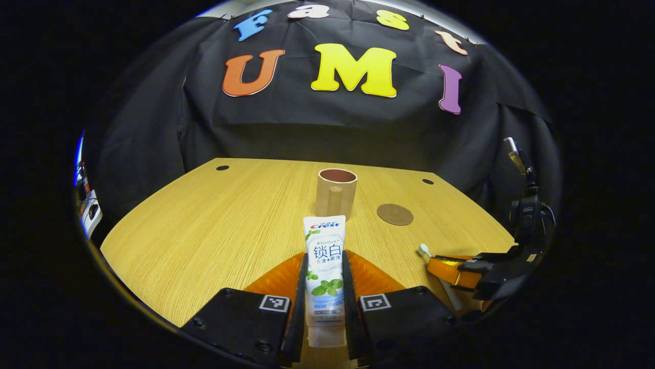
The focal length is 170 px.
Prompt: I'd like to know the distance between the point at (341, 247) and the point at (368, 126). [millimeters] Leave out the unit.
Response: 572

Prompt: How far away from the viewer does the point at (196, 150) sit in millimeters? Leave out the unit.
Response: 590

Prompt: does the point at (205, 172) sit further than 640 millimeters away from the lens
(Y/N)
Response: N

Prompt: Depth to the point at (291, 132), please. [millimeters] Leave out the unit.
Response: 596

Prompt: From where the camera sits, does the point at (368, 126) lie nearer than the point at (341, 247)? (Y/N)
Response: N

